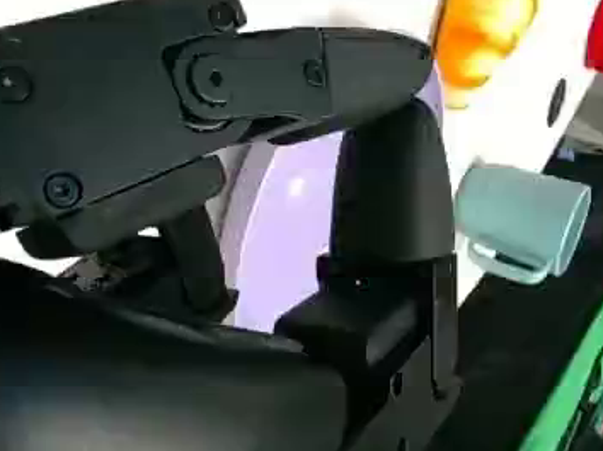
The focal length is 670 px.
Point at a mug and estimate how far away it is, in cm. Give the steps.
Pixel: (518, 225)
Edge pixels: (504, 278), (529, 172)
Apparent size = sqrt((529 - 504)**2 + (278 - 172)**2) = 109 px
Physical size ~ 8.9 cm
Depth = focal length * physical size / apparent size = 670 * 8.9 / 109 = 54.7 cm
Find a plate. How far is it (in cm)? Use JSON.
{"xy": [290, 206], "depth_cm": 33.8}
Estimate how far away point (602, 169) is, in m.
1.19
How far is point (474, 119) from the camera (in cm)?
53.5
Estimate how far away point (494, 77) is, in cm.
54.7
